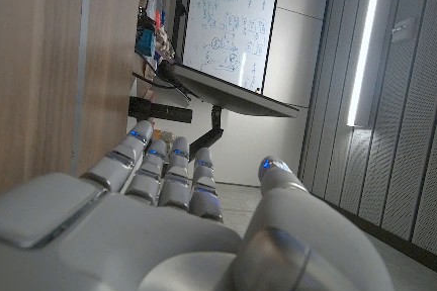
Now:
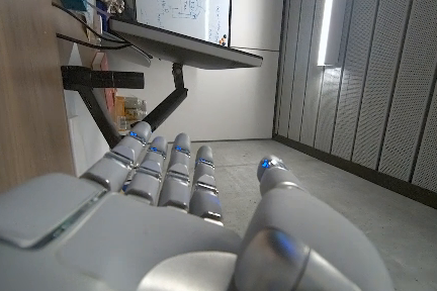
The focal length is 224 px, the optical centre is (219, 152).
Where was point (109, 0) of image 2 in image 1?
[163, 49]
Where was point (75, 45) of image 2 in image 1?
[135, 82]
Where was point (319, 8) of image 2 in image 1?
[350, 73]
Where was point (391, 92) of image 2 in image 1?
[426, 160]
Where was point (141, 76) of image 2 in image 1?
[189, 112]
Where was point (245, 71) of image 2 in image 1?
[275, 123]
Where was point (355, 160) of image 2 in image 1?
[386, 226]
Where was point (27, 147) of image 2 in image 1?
[100, 154]
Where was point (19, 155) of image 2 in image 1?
[94, 159]
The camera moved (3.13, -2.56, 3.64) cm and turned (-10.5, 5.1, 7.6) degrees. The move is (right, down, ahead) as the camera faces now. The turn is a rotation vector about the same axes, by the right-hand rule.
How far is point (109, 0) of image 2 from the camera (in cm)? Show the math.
In image 1: (163, 49)
Lens distortion: small, but non-square pixels can throw off triangulation
Estimated depth ≈ 128.4 cm
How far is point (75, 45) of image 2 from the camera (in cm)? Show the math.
In image 1: (135, 82)
Lens distortion: small, but non-square pixels can throw off triangulation
Estimated depth ≈ 69.0 cm
